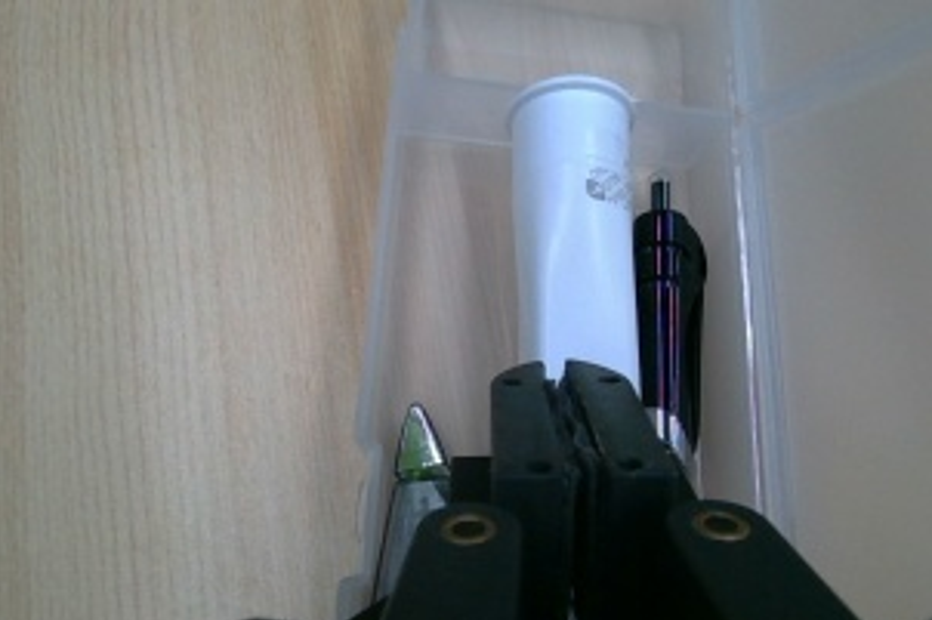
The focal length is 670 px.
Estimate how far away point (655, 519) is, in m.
0.08
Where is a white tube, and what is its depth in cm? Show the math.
Location: (569, 115)
Opposite edges: (516, 235), (630, 231)
Span in the image = sqrt((630 - 516)**2 + (235 - 231)**2) = 114 px
Physical span ~ 2.3 cm
Distance from the camera = focal length * physical span / span in the image = 670 * 2.3 / 114 = 13.5 cm
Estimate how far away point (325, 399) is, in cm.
13.3
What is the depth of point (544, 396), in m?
0.10
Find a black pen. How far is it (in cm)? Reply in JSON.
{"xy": [671, 260], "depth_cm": 13.2}
